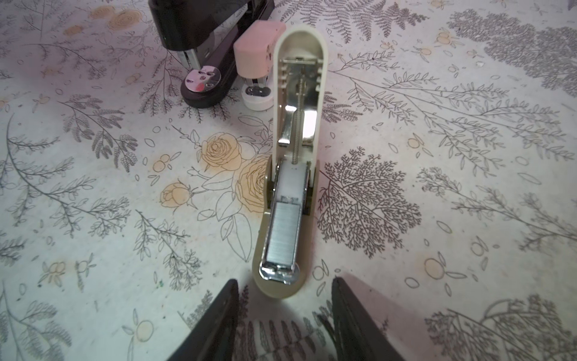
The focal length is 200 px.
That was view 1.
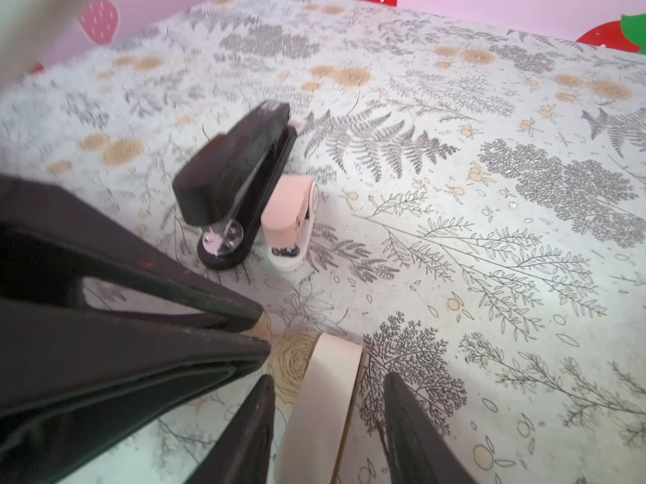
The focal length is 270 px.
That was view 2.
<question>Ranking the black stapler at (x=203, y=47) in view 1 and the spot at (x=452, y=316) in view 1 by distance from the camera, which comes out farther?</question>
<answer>Of the black stapler at (x=203, y=47) in view 1 and the spot at (x=452, y=316) in view 1, the camera is farther from the black stapler at (x=203, y=47) in view 1.</answer>
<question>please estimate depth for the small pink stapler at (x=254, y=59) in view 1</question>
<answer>The small pink stapler at (x=254, y=59) in view 1 is at a depth of 12.4 cm.</answer>
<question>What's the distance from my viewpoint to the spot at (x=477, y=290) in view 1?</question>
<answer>Looking through the camera, the spot at (x=477, y=290) in view 1 is about 9.6 cm away.</answer>
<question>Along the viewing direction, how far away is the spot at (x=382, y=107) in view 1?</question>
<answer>The estimated depth of the spot at (x=382, y=107) in view 1 from the camera is 15.0 cm.</answer>
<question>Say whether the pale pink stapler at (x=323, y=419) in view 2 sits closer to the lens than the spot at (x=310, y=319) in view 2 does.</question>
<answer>Yes</answer>
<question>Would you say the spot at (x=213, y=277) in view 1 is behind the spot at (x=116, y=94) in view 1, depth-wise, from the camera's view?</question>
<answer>No</answer>
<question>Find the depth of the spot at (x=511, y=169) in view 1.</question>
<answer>The depth at the spot at (x=511, y=169) in view 1 is 12.3 cm.</answer>
